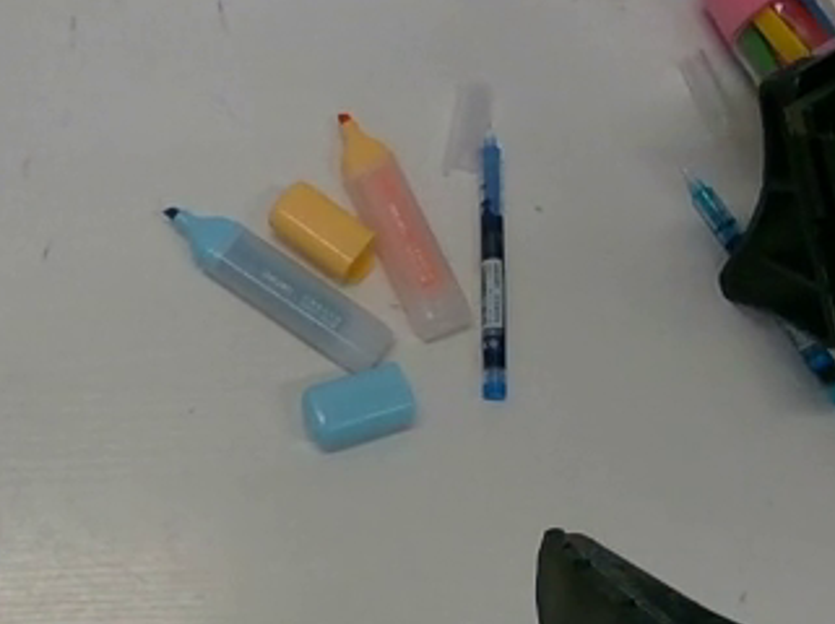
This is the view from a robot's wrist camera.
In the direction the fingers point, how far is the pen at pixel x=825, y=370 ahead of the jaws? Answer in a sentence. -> The fingertips would come level with the pen at pixel x=825, y=370 after a forward move of 0.206 m.
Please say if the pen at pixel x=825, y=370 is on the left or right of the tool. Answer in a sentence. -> Relative to the gripper, the pen at pixel x=825, y=370 is on the right.
